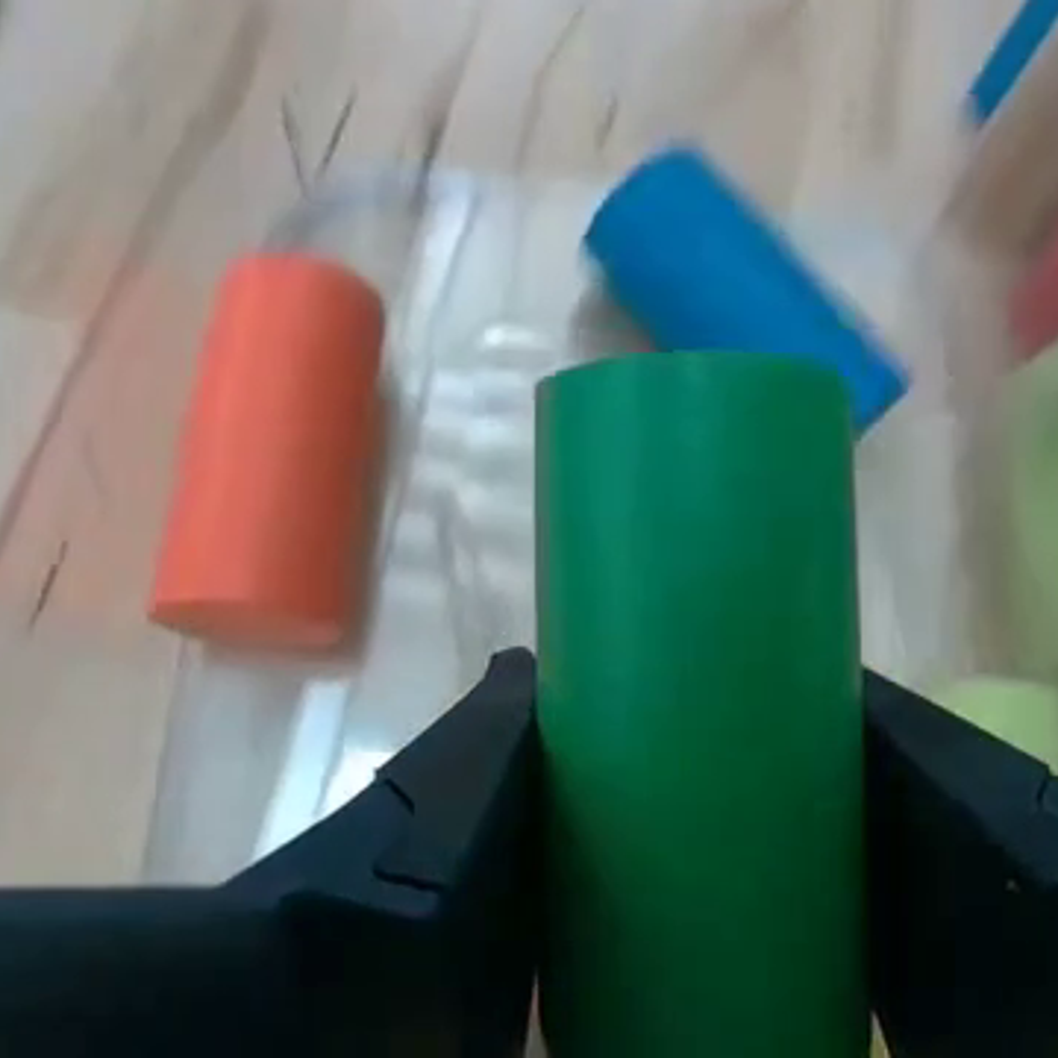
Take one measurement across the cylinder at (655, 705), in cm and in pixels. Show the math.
True span ≈ 2.8 cm
Opposite edges: (538, 707), (859, 703)
Span in pixels = √((859 - 538)² + (707 - 703)²) = 321 px
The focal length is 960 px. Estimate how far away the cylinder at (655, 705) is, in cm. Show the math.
Depth = focal length × true span / span in pixels = 960 × 2.8 / 321 = 8.4 cm
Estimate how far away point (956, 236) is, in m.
0.218
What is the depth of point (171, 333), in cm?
18.6
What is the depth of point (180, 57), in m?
0.207
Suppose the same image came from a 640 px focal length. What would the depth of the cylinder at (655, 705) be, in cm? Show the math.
Depth = focal length × true span / span in pixels = 640 × 2.8 / 321 = 5.6 cm
